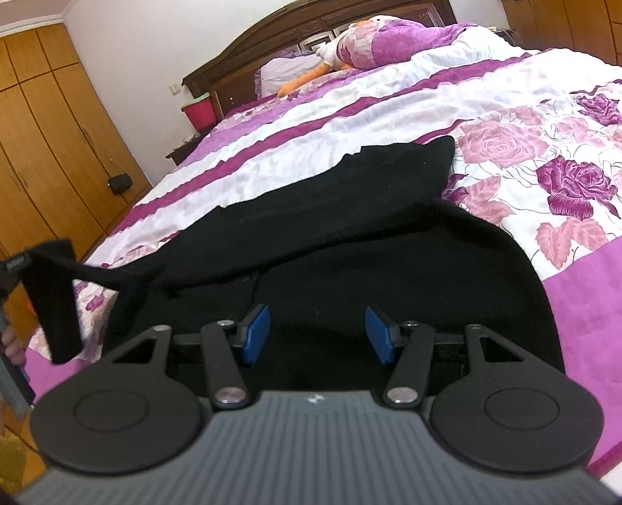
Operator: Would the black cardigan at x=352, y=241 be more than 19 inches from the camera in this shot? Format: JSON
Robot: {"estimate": false}
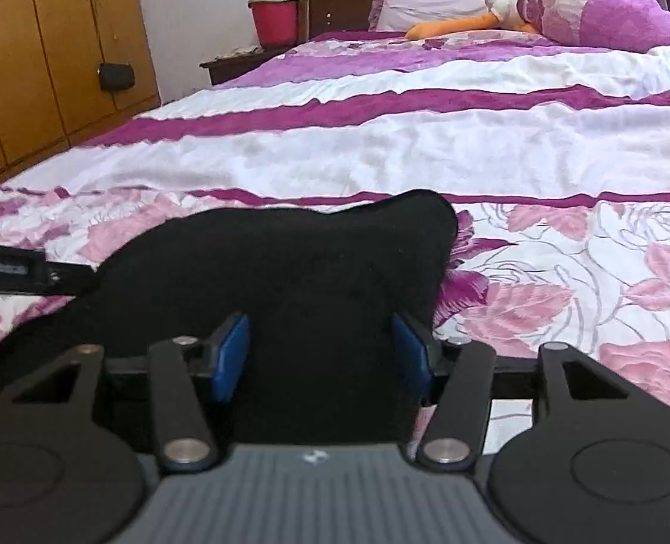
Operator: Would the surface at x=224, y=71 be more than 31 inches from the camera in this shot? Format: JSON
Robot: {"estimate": true}
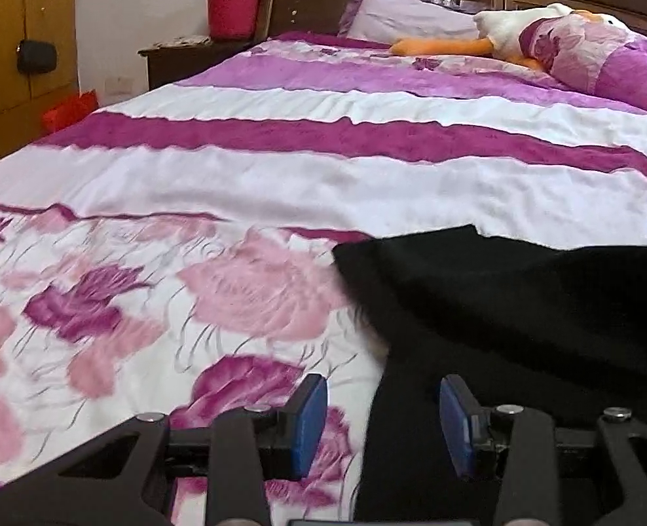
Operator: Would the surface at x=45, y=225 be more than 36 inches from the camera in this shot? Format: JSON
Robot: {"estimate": false}
